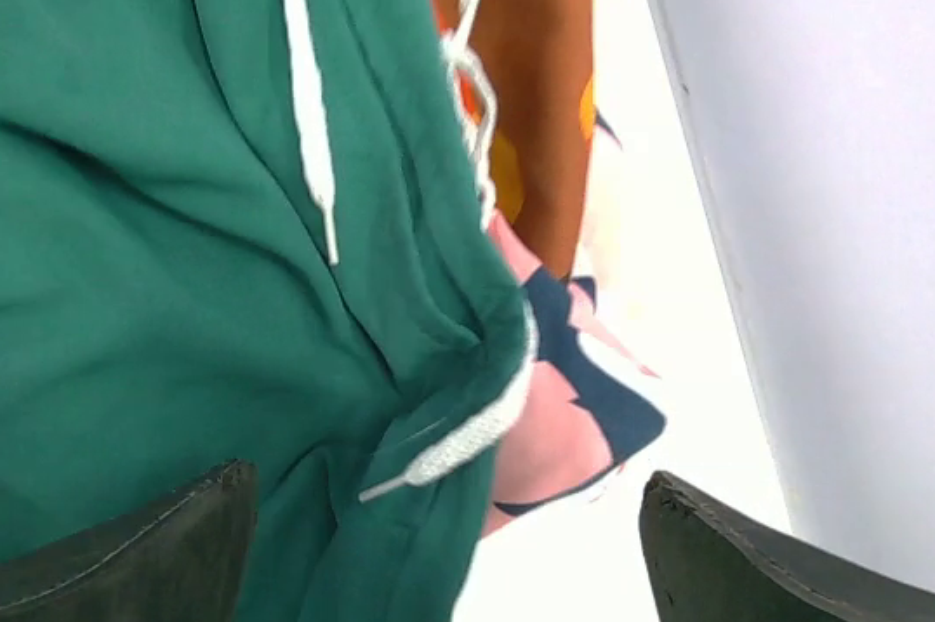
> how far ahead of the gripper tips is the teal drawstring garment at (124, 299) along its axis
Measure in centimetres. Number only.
2.7
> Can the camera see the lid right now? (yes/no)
No
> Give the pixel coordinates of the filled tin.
Filled tin not visible
